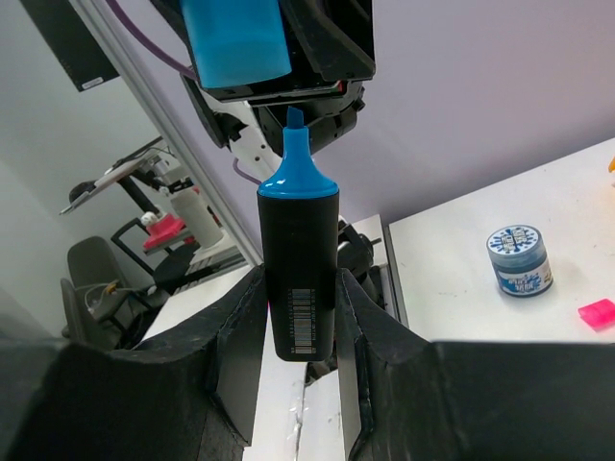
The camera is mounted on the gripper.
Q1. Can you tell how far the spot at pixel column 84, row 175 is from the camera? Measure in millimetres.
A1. approximately 2391 mm

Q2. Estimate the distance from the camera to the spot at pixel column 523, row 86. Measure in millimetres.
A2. approximately 693 mm

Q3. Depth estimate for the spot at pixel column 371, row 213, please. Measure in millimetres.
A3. approximately 834 mm

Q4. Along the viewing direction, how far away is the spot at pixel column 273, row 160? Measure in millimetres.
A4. approximately 519 mm

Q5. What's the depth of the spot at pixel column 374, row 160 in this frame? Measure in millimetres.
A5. approximately 779 mm

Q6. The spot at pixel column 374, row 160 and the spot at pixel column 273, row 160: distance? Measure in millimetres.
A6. approximately 318 mm

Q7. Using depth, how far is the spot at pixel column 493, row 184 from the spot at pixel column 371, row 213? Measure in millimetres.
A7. approximately 252 mm

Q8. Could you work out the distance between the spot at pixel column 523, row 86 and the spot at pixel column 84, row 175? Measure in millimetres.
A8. approximately 2525 mm

